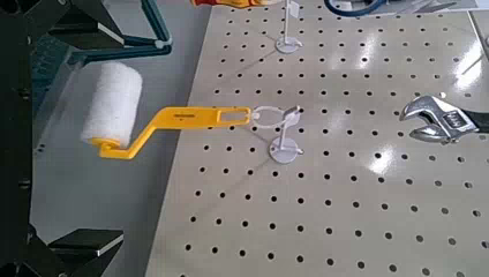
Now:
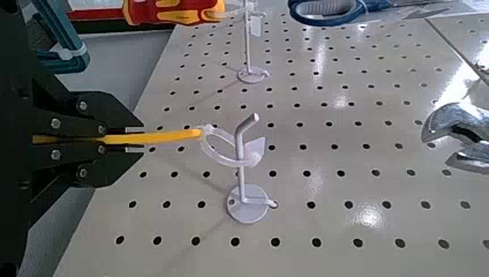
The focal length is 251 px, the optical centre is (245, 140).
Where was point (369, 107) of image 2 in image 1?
[381, 80]
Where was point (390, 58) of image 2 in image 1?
[410, 30]
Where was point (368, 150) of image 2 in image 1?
[372, 116]
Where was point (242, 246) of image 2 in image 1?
[280, 176]
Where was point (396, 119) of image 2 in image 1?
[400, 91]
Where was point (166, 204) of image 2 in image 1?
[229, 149]
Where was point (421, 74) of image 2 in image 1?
[433, 48]
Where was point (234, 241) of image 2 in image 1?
[275, 173]
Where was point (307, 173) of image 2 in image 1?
[325, 131]
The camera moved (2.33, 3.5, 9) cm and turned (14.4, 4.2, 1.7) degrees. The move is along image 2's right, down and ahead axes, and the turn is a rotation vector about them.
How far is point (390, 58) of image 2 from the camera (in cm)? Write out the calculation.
Match in image 1: (410, 30)
Lens distortion: small
With the camera's turn undone = (410, 30) rotated by (-14.4, -4.2, -1.7) degrees = (372, 98)
Shift in y = 98 − 58 = 40 px
Pixels from centre = 98 − 140 = -42 px
Depth = (focal length × move down − pixels from centre × move ahead) ÷ shift = (251 × 3.5 − (-42) × 9) ÷ 40 = (878.5 − (-378)) ÷ 40 = 1256.5 ÷ 40 = 31.4 cm
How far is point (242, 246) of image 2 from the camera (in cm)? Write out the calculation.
Match in image 1: (280, 176)
Lens distortion: small
With the camera's turn undone = (280, 176) rotated by (-14.4, -4.2, -1.7) degrees = (265, 243)
Shift in x = 265 − 242 = 23 px
Pixels from centre = 265 − 245 = 20 px
Depth = (focal length × move right − pixels from centre × move ahead) ÷ shift = (251 × 2.33 − 20 × 9) ÷ 23 = (584.83 − 180) ÷ 23 = 404.83 ÷ 23 = 17.6 cm
